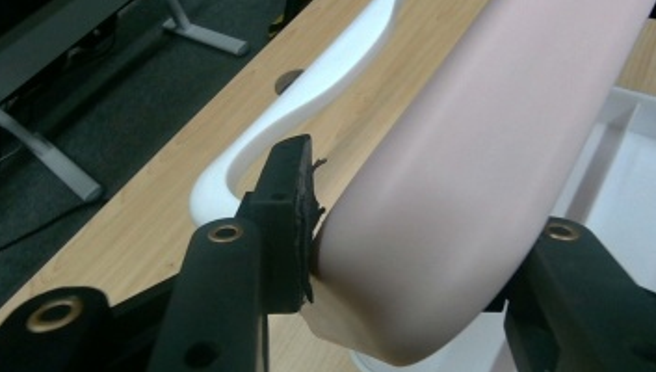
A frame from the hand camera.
Query: Tell me how far into the scene the lid located at 497,159 sits, measured from the camera. Reply in plain English.
Result: From where the picture was taken, the lid located at 497,159 is about 7.7 cm away.
Query: Tell me how far into the scene the spot at 49,242 sits, measured from the camera. Reply in plain English.
Result: From where the picture was taken, the spot at 49,242 is about 131.0 cm away.
Query: Tell me how far into the scene the spot at 573,190 sits, measured from the camera. Reply in plain English.
Result: From where the picture was taken, the spot at 573,190 is about 23.6 cm away.
Query: Tell me how far into the scene the spot at 328,311 sits, measured from the camera. Reply in plain English.
Result: From where the picture was taken, the spot at 328,311 is about 9.1 cm away.
Query: Tell me how far into the scene the spot at 218,285 sits, measured from the camera. Reply in plain English.
Result: From where the picture was taken, the spot at 218,285 is about 6.6 cm away.
